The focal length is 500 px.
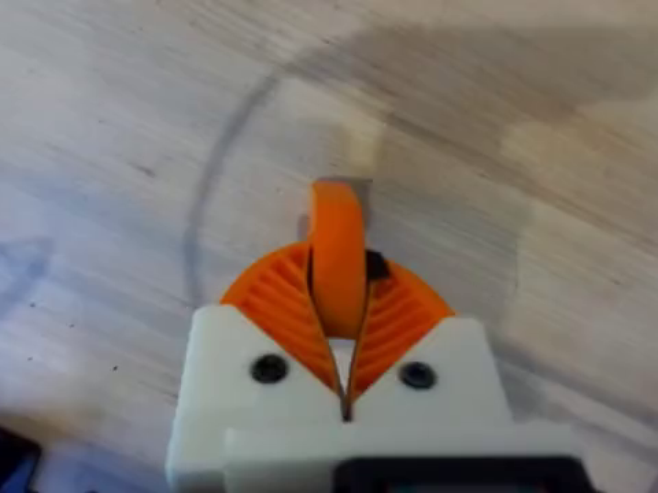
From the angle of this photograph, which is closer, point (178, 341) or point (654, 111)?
point (654, 111)

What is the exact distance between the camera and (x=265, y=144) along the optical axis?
24.9 cm

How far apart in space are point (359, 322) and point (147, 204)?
0.471 feet

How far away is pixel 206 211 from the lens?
10.32 inches

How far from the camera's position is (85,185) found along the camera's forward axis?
10.22 inches

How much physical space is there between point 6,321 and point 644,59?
359 mm

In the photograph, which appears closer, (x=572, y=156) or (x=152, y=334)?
(x=572, y=156)

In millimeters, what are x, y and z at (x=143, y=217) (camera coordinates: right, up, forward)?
(-97, 16, 265)

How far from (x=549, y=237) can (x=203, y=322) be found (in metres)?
0.19

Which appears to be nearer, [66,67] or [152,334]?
[66,67]

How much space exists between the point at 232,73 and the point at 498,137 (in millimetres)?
132

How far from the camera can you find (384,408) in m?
0.13

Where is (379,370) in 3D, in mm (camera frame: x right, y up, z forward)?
(16, -39, 157)

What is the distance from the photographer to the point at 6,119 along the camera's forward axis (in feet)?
0.82

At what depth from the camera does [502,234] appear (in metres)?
0.26

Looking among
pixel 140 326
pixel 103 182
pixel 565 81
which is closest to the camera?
pixel 565 81

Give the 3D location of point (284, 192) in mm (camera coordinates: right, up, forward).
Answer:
(-23, 28, 257)

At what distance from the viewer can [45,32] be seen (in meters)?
0.23

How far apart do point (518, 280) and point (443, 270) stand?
0.134 feet

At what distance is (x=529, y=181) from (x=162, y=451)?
268 mm

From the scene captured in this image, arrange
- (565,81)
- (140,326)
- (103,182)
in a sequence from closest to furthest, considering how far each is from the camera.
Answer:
1. (565,81)
2. (103,182)
3. (140,326)

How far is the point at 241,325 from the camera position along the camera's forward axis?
0.509ft

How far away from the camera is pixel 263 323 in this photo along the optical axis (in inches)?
6.44
